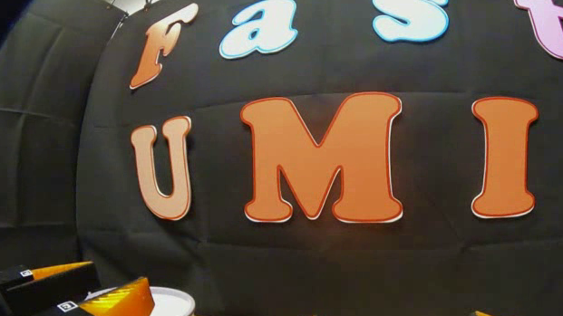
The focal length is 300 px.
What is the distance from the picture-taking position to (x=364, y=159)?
61.7cm

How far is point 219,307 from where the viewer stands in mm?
772

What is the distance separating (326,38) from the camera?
70.3 centimetres

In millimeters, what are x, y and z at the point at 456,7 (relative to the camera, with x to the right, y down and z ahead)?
(414, -491, 589)

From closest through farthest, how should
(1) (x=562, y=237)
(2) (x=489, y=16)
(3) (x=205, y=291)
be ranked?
(1) (x=562, y=237), (2) (x=489, y=16), (3) (x=205, y=291)

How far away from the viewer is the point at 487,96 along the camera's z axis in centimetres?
54.0

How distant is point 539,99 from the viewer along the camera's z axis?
487mm

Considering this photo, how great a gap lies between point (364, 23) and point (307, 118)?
0.328m

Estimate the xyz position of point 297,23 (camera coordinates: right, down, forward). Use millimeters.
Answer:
(12, -427, 743)

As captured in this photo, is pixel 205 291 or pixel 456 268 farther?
pixel 205 291

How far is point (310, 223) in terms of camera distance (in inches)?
26.03

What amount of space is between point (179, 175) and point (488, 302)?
0.917 metres

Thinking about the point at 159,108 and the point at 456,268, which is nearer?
the point at 456,268

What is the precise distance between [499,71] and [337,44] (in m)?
0.413

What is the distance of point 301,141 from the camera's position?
2.210 ft

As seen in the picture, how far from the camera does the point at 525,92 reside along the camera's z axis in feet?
1.654

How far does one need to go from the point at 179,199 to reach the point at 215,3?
0.738 m

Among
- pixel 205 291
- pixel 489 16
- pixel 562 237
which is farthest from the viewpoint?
pixel 205 291

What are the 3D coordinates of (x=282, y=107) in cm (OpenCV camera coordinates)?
(-0.3, -13.8, 70.1)

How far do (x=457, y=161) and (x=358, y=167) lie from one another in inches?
8.75

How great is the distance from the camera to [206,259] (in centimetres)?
78.3

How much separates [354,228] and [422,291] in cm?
24.2

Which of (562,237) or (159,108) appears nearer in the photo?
(562,237)
